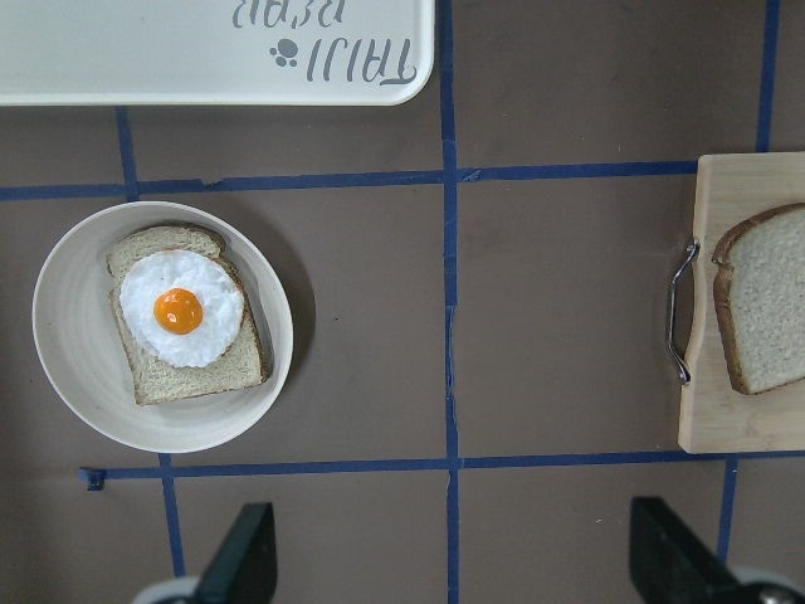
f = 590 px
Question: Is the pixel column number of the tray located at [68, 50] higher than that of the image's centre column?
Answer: No.

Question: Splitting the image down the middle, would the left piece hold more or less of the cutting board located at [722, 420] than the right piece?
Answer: Less.

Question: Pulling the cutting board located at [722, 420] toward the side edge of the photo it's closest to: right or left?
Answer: Right.

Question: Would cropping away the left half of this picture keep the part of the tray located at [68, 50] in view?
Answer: No.

